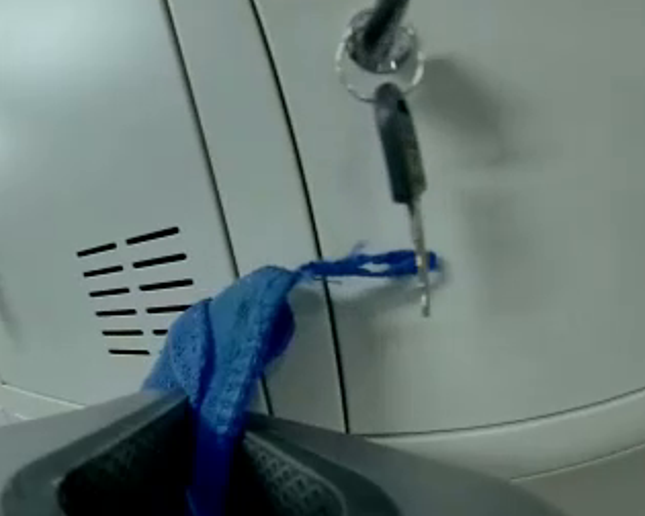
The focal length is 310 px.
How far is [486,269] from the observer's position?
10.5 centimetres

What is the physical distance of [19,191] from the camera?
118 millimetres

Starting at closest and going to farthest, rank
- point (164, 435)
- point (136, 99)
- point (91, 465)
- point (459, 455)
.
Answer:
point (91, 465) → point (164, 435) → point (136, 99) → point (459, 455)

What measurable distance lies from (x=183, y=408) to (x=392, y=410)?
0.267 ft

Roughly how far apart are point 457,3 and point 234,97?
0.080 meters

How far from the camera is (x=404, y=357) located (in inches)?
4.56

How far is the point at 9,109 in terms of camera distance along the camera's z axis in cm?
10.5

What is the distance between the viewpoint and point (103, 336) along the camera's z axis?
5.27 inches

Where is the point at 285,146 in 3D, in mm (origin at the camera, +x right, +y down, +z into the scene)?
(-11, -37, 101)

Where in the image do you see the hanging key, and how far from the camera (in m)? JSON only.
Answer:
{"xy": [402, 146], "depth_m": 0.066}

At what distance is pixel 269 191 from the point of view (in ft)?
0.346

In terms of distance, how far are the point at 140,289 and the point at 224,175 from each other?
68mm

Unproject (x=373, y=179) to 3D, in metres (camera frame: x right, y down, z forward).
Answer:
(0.017, -0.025, 0.101)

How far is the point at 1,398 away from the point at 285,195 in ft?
1.103

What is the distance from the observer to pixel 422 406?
0.121 m

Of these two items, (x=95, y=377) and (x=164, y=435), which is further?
(x=95, y=377)

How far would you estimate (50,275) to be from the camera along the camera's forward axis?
12.9cm
